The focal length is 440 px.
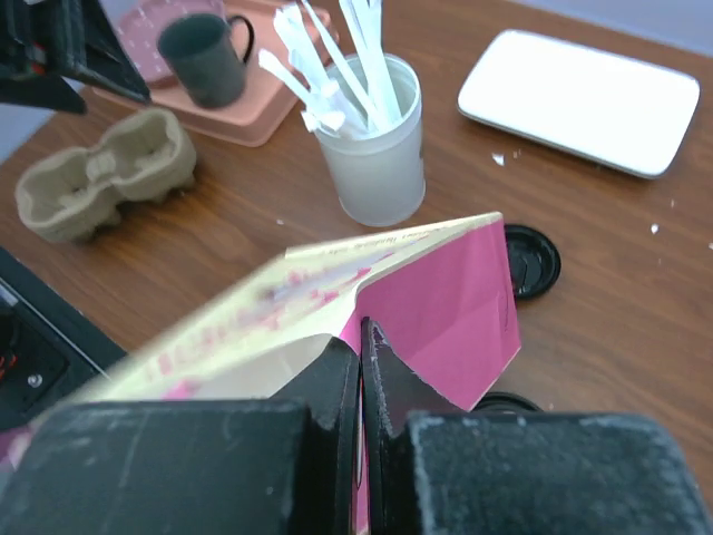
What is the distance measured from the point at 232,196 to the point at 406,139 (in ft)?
0.881

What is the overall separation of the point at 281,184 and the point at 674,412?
0.491 meters

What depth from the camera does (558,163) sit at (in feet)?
1.697

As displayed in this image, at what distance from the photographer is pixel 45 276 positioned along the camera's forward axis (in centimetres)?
56.1

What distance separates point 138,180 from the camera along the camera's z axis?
509 millimetres

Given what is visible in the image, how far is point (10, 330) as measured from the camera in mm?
507

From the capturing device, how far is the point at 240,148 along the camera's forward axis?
0.600 m

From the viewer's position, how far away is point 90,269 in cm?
55.6

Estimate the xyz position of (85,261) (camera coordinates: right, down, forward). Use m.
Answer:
(-0.363, -0.017, 0.562)

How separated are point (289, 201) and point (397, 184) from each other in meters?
0.163

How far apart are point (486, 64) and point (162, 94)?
1.515ft

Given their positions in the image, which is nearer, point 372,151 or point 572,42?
point 372,151

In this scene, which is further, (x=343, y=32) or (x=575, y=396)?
(x=343, y=32)

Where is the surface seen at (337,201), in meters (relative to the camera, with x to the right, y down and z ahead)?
(-0.035, -0.090, 0.543)

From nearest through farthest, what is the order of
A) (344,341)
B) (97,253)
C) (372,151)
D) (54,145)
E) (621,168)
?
(344,341)
(372,151)
(621,168)
(97,253)
(54,145)

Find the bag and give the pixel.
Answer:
(440, 301)

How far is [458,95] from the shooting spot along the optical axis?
58.1cm

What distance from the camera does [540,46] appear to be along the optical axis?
1.814 ft
